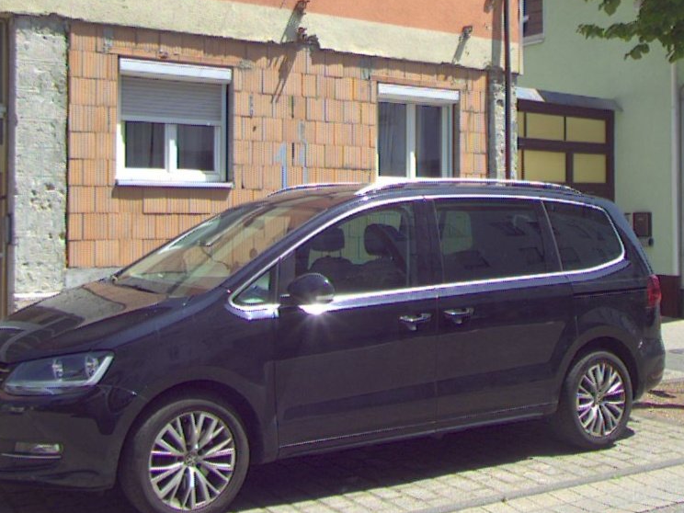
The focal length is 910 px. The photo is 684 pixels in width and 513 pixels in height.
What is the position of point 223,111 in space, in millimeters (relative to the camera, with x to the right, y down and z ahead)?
(-1252, -1471, 9443)

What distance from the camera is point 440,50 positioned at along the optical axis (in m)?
11.0

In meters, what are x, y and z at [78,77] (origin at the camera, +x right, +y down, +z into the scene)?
(-2.53, -1.65, 8.53)

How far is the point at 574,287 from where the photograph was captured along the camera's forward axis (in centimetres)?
604

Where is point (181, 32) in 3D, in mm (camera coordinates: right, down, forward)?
(-1642, -2199, 9070)

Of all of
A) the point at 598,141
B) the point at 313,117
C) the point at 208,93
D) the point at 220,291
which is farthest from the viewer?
the point at 598,141

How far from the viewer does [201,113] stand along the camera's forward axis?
938 centimetres

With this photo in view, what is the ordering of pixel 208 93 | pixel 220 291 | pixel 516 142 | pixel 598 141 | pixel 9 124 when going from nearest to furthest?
pixel 220 291
pixel 9 124
pixel 208 93
pixel 516 142
pixel 598 141

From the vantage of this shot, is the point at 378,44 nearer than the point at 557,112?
Yes

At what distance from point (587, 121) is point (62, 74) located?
8.73m

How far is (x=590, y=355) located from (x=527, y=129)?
25.3ft

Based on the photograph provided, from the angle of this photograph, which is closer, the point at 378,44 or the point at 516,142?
the point at 378,44

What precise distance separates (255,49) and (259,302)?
5340 millimetres

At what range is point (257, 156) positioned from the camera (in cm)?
966

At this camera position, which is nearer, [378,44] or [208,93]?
[208,93]

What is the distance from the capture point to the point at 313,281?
4.73 m

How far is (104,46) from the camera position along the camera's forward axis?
8.67m

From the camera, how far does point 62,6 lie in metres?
8.35

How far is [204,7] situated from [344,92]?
1.92m

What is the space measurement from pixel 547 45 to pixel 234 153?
311 inches

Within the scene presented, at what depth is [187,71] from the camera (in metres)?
9.15

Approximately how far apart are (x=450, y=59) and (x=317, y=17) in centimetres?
200

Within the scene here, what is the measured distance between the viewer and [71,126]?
8520mm
